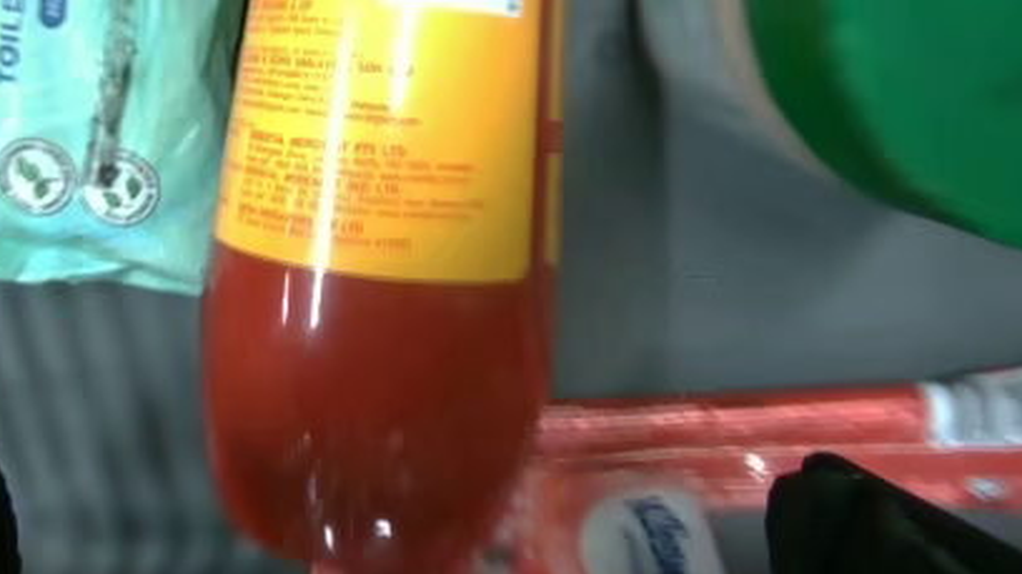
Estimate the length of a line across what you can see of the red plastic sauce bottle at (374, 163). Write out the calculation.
True size ≈ 5.0 cm
Opposite edges: (226, 155), (556, 174)
Apparent size = sqrt((556 - 226)^2 + (174 - 155)^2) = 331 px
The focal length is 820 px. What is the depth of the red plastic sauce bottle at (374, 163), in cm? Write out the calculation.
Depth = focal length * true size / apparent size = 820 * 5.0 / 331 = 12.4 cm
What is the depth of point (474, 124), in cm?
11.3
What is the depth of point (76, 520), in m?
0.197
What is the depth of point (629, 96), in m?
0.165
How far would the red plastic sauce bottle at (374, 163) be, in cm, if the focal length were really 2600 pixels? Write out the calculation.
Depth = focal length * true size / apparent size = 2600 * 5.0 / 331 = 39.3 cm
